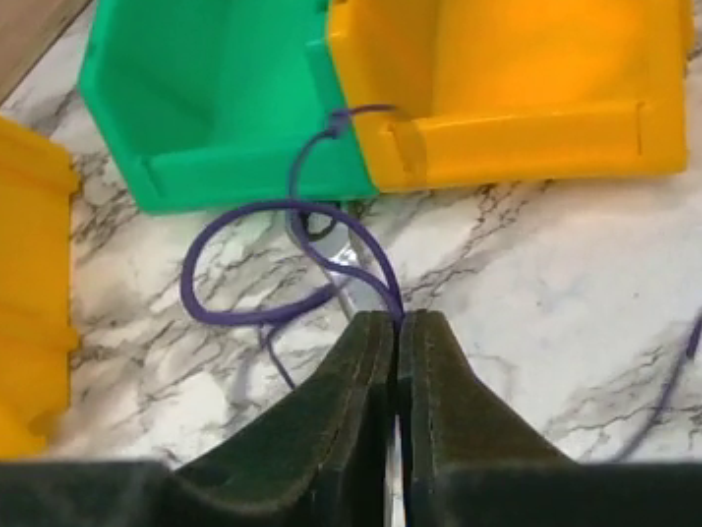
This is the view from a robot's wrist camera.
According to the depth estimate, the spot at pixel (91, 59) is 33.7 centimetres from the camera.
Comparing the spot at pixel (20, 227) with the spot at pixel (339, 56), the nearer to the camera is the spot at pixel (339, 56).
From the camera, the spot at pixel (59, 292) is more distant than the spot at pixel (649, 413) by 14.2 centimetres.
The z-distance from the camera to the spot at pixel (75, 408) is 39.3 centimetres.
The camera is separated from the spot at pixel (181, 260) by 38.8 centimetres.
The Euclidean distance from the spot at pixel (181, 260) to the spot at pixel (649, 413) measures 23.0 centimetres.
